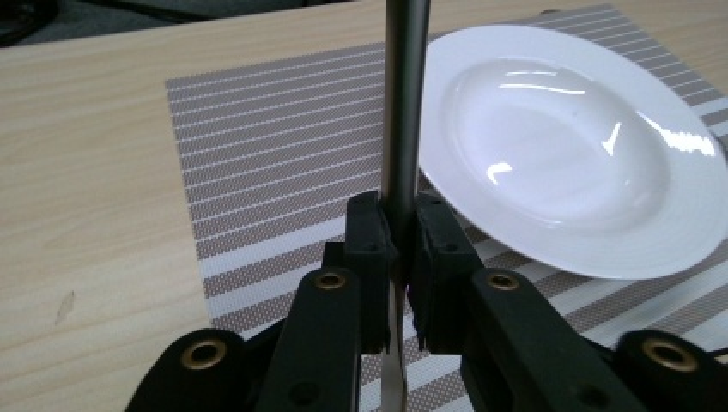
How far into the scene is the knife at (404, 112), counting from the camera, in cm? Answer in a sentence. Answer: In this image, the depth of the knife at (404, 112) is roughly 8.2 centimetres.
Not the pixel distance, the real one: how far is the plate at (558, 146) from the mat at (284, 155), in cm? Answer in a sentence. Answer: From the plate at (558, 146) to the mat at (284, 155) it is 19.4 centimetres.
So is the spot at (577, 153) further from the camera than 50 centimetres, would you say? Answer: No.
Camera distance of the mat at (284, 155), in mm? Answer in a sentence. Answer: The mat at (284, 155) lies at roughly 246 millimetres from the camera.
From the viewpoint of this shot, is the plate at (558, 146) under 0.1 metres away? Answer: No.
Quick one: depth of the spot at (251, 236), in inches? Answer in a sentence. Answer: The spot at (251, 236) is at a depth of 8.4 inches.
